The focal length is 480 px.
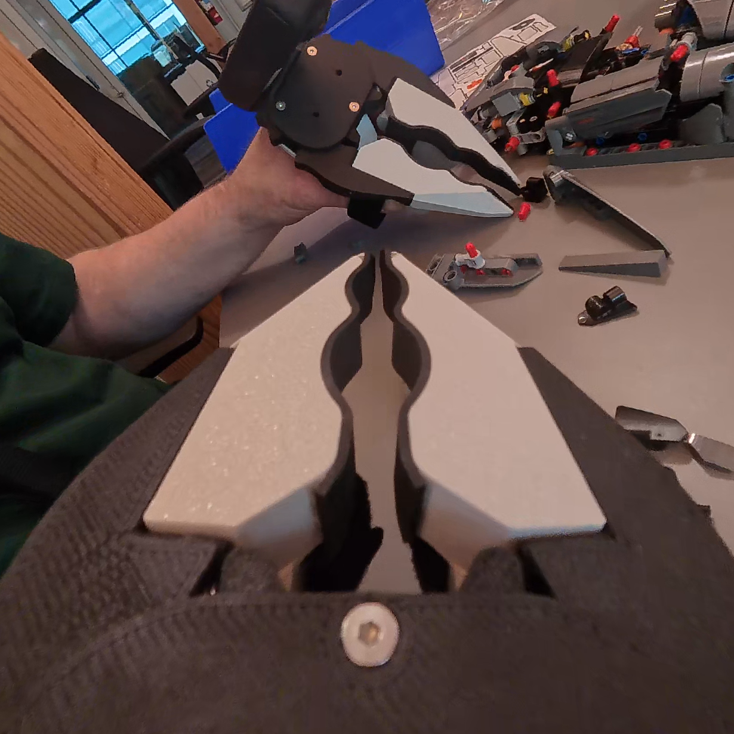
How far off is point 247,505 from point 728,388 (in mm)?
174

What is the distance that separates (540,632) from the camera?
0.054 m

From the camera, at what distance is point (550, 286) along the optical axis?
238mm

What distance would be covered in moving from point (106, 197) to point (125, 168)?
11.6 cm

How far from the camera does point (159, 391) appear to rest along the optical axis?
1.146 feet

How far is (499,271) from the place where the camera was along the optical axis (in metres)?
0.258

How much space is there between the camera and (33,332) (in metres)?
0.396

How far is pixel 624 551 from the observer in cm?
6.4

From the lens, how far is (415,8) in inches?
18.37

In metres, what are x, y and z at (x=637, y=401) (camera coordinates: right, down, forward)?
(0.102, 0.011, 0.183)

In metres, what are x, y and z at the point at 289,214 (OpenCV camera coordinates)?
(-0.057, -0.113, 0.340)

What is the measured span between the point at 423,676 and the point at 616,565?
2.9cm

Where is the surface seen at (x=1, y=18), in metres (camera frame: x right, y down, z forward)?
(-3.047, -2.914, 3.696)

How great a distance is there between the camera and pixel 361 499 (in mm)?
224

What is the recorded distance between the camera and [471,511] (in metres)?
0.069
